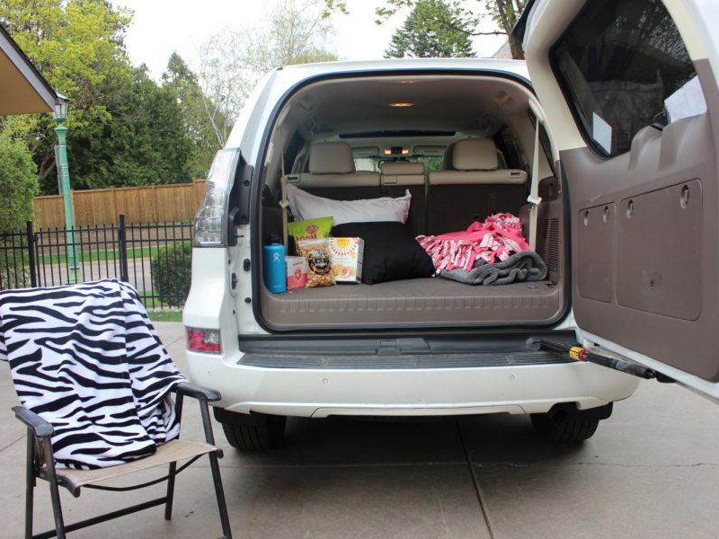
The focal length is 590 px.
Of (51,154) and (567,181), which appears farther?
(51,154)

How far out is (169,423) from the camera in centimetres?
263

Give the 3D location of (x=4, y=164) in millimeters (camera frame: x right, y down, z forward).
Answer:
(-5187, -1528, 8665)

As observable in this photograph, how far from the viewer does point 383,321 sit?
2.81 meters

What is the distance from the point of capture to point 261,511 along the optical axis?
2.78m

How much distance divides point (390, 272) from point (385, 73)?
3.73 feet

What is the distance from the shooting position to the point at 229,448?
3.54 m

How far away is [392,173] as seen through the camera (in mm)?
4405

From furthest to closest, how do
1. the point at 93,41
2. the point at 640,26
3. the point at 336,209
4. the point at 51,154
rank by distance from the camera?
the point at 51,154 > the point at 93,41 > the point at 336,209 > the point at 640,26

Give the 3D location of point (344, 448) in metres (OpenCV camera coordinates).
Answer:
(-0.09, 1.07, 3.52)

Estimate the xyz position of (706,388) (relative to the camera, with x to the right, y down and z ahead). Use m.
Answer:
(1.01, 0.35, 1.72)

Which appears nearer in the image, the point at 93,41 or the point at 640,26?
the point at 640,26

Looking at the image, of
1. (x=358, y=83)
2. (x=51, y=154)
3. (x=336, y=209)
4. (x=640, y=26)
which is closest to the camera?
(x=640, y=26)

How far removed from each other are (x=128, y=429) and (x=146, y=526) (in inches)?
22.6

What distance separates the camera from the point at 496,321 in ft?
9.16

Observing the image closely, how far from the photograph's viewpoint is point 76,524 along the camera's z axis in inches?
90.5

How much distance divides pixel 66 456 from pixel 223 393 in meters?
0.63

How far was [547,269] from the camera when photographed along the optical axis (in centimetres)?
328

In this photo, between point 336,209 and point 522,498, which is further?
point 336,209

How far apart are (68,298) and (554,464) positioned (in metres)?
2.58

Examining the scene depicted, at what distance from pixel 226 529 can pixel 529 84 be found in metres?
2.46

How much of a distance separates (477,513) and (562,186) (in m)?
1.55

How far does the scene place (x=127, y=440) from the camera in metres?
2.41
